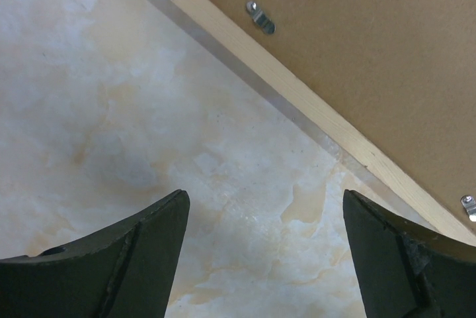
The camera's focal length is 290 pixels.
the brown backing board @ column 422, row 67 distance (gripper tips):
14.0 cm
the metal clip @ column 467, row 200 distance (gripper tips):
16.7 cm
